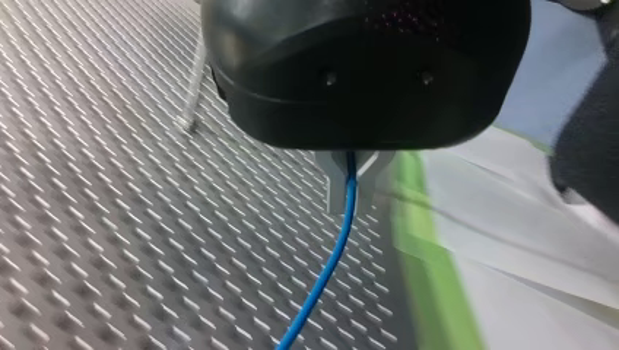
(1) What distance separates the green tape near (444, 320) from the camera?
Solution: 30.9 centimeters
